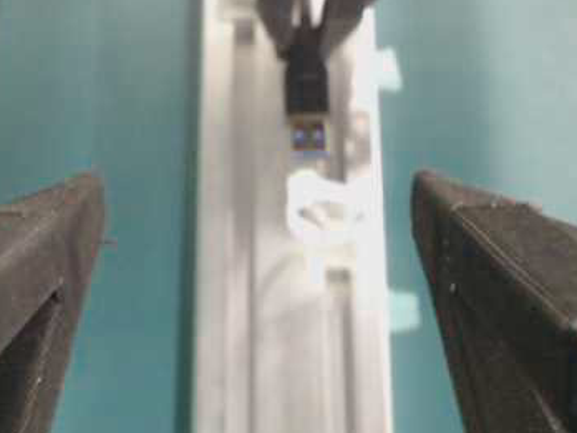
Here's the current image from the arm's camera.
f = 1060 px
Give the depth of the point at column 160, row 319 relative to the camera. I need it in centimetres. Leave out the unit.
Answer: 35.8
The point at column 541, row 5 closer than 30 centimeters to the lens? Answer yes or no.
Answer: No.
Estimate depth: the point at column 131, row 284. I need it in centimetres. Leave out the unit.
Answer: 36.3
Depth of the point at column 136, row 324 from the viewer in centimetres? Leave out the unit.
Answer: 35.8
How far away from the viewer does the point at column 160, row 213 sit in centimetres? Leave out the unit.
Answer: 37.1
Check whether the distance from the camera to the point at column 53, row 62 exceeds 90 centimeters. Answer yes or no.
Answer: No.
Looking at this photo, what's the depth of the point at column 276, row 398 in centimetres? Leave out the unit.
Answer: 33.5
